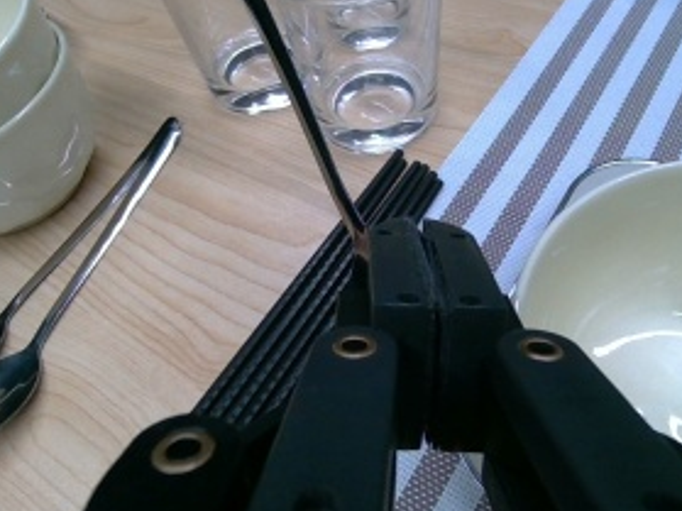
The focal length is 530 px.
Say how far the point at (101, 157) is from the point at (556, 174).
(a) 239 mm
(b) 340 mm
a
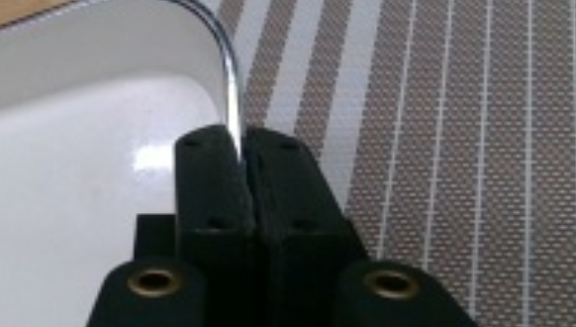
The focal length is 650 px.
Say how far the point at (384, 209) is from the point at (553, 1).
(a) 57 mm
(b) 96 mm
b
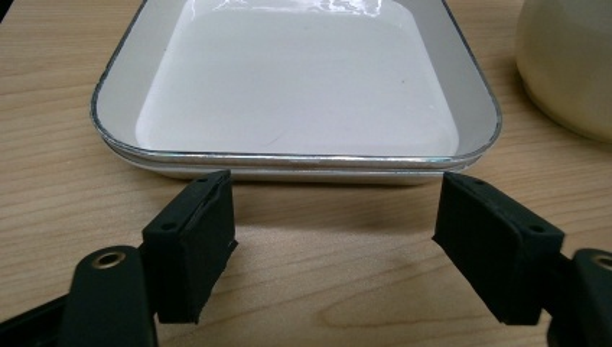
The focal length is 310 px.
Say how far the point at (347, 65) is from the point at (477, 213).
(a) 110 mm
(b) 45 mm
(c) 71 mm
a
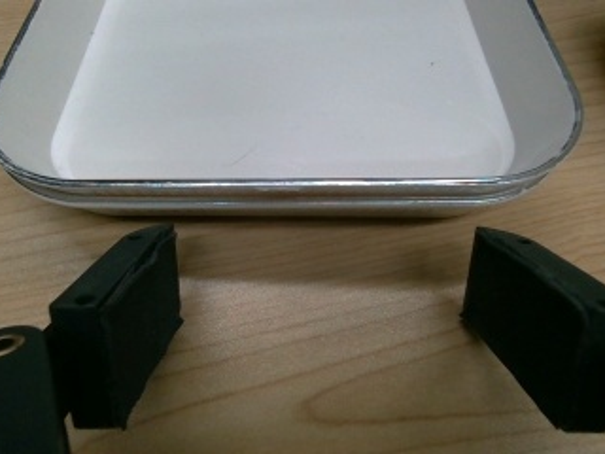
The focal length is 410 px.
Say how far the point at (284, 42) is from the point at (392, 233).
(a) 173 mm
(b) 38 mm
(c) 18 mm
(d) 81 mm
d
